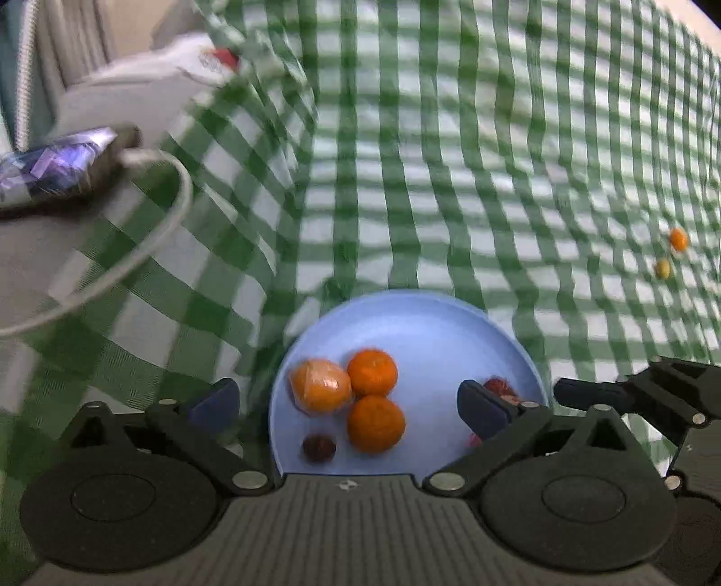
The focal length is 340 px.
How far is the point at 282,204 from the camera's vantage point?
321mm

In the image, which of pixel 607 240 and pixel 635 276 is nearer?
pixel 635 276

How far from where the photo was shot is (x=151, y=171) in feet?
0.564

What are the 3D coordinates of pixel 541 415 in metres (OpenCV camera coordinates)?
(0.056, 0.034, 0.084)

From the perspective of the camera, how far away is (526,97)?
40.3cm

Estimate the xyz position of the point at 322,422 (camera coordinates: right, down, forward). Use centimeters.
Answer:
(-1.9, 8.3, 22.0)

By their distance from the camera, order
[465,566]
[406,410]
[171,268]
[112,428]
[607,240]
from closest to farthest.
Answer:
[465,566] < [112,428] < [171,268] < [406,410] < [607,240]

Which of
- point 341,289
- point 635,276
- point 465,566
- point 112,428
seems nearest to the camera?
point 465,566

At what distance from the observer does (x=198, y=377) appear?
162 millimetres

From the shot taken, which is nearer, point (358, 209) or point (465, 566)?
point (465, 566)

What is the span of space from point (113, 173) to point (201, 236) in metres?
0.076

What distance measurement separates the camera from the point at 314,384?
21.1cm

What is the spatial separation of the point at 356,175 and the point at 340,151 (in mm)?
62

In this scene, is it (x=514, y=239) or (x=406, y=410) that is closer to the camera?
(x=406, y=410)

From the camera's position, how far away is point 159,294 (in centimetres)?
17.0

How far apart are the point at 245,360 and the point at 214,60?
31.8 cm

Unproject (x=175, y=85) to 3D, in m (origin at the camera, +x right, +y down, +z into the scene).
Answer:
(-0.163, -0.200, 0.234)

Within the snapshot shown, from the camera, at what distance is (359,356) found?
9.24 inches

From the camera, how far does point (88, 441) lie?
0.065 meters

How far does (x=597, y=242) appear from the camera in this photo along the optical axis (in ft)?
1.172

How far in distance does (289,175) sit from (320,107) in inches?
6.59

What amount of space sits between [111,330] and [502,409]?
17.5 centimetres

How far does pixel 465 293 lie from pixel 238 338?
0.676 ft
